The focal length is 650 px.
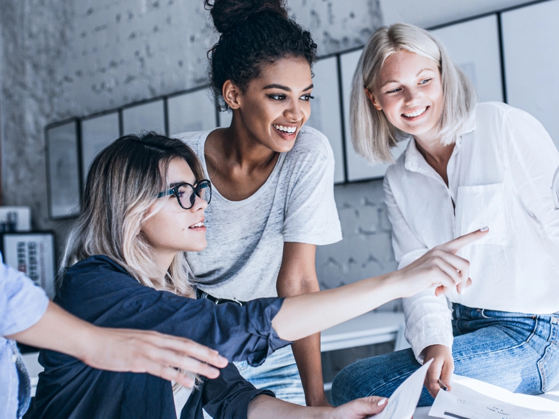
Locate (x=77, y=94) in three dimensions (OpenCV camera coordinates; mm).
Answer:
(-1291, -738, 4309)

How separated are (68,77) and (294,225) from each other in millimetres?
3185

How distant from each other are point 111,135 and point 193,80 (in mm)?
723

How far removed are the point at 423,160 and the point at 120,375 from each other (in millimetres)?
952

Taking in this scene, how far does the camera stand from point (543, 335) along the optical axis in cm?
150

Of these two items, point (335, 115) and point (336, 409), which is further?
point (335, 115)

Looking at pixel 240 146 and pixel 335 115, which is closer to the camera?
pixel 240 146

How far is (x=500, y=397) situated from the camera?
1175mm

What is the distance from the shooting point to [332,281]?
2924mm

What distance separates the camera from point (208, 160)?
6.02ft

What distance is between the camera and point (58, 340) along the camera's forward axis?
881 mm

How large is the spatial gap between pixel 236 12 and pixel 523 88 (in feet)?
3.51

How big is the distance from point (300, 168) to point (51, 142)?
122 inches

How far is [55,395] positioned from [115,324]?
254mm

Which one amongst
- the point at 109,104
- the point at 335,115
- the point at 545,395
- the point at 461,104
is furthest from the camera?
the point at 109,104

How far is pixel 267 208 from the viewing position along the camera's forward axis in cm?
179

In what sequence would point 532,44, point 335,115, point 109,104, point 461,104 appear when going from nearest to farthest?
point 461,104, point 532,44, point 335,115, point 109,104

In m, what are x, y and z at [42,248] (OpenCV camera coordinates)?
(-1.49, 0.25, 4.26)

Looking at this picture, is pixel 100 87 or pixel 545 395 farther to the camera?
pixel 100 87

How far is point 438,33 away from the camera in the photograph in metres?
2.48

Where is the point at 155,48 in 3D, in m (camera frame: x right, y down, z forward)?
(-0.69, -0.90, 3.73)

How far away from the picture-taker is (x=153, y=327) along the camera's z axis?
1111 millimetres

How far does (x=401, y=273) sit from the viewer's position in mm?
1109
